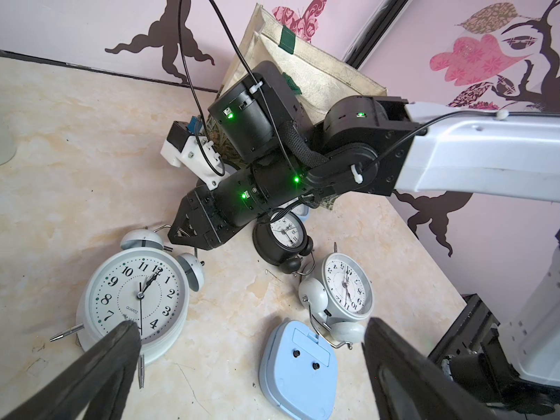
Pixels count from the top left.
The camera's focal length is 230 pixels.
Along the gripper's pointing direction, the large white twin-bell alarm clock @ <134, 302> lies ahead of the fingertips by 11.5 cm.
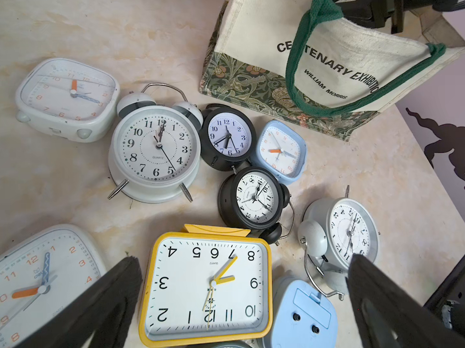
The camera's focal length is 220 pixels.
Along the gripper's pointing direction, the yellow clock @ <206, 286> lies ahead of the fingertips by 9.2 cm.
